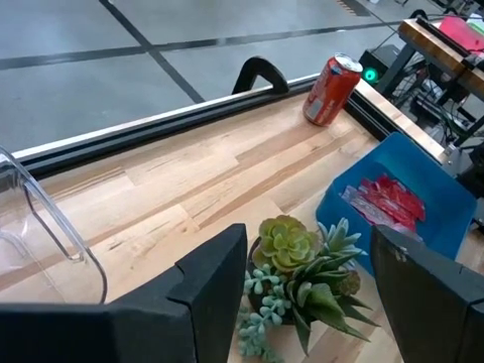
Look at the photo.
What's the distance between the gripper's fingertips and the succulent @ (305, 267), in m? About 0.203 meters.
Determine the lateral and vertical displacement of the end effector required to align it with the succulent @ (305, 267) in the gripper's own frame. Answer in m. Right: 0.010 meters; down: 0.121 meters.
